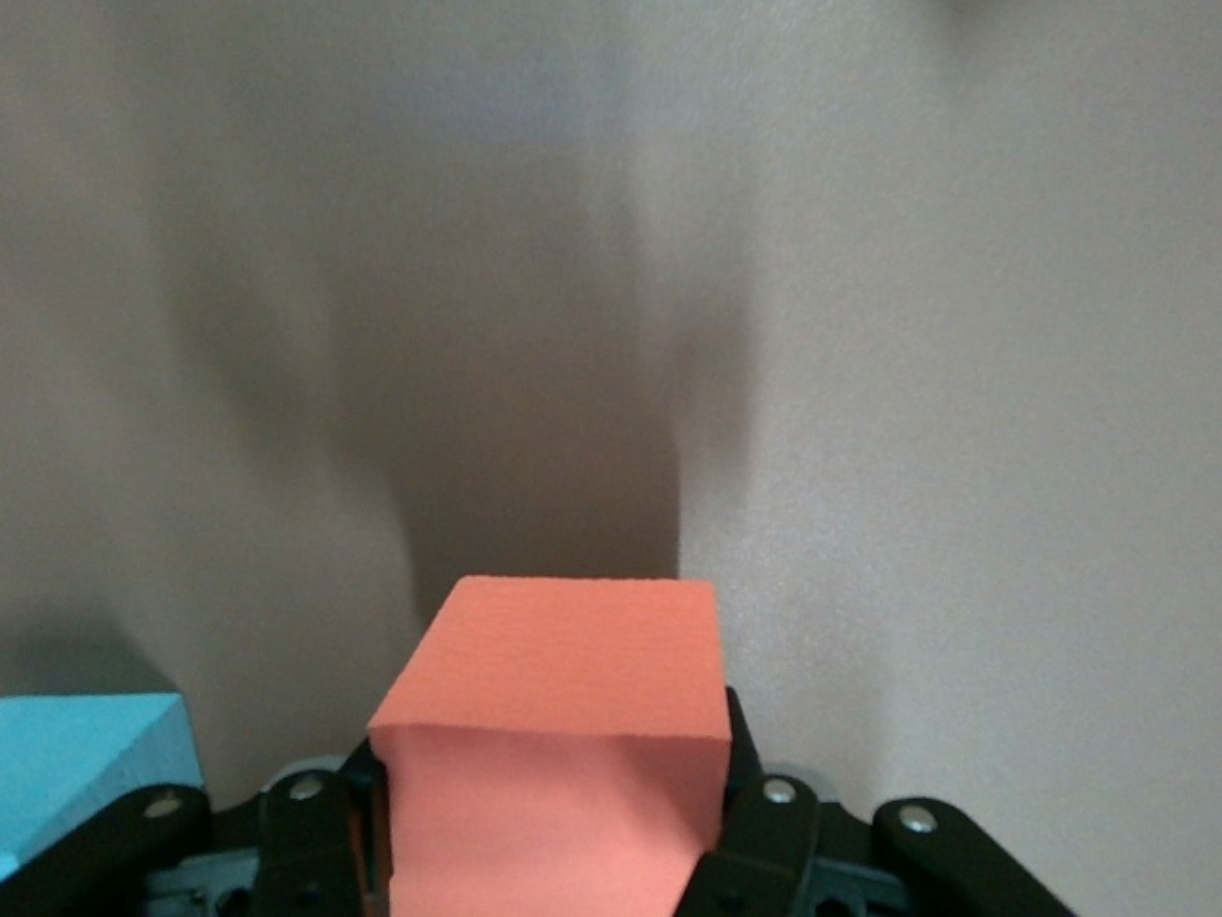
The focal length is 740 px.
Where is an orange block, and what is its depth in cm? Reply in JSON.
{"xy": [548, 734], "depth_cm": 12.1}
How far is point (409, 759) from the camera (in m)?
0.124
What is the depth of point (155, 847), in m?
0.098
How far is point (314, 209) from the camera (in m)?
0.178
